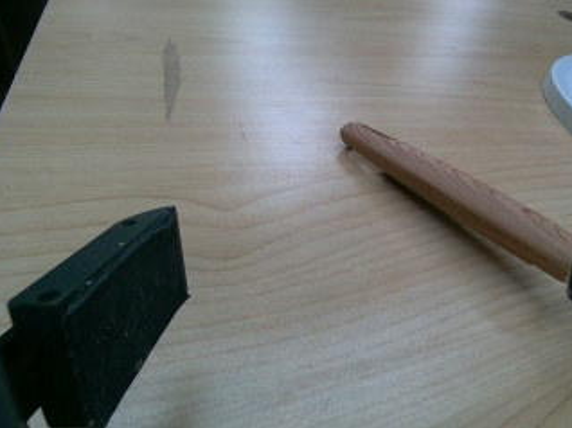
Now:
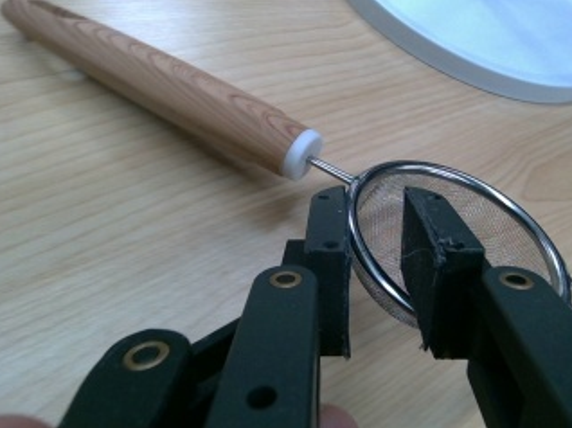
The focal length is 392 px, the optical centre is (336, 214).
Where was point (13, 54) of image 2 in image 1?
[338, 159]
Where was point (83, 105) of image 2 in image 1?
[386, 200]
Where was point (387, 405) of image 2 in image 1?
out of view
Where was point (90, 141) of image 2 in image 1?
[395, 228]
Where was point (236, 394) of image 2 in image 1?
on the gripper
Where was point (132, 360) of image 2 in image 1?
on the gripper
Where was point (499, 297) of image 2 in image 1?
on the gripper
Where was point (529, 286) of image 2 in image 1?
on the gripper
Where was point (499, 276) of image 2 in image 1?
on the gripper
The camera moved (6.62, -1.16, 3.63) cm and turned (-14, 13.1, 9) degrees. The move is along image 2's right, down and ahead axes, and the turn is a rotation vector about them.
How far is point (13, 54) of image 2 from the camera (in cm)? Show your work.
Match in image 1: (338, 159)
Lens distortion: small
Corrected for the turn = (338, 159) rotated by (14, -13.1, -9) degrees = (226, 60)
Disparity in x = 226 - 13 = 213 px
Pixels from centre = 226 - 336 = -110 px
Depth = (focal length * move right - pixels from centre * move ahead) / disparity = (392 * 6.62 - (-110) * 3.63) / 213 = (2595.04 - (-399.3)) / 213 = 2994.34 / 213 = 14.1 cm
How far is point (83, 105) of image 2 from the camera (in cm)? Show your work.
Match in image 1: (386, 200)
Lens distortion: small
Corrected for the turn = (386, 200) rotated by (14, -13.1, -9) degrees = (285, 101)
Disparity in x = 285 - 83 = 202 px
Pixels from centre = 285 - 336 = -51 px
Depth = (focal length * move right - pixels from centre * move ahead) / disparity = (392 * 6.62 - (-51) * 3.63) / 202 = (2595.04 - (-185.13)) / 202 = 2780.17 / 202 = 13.8 cm
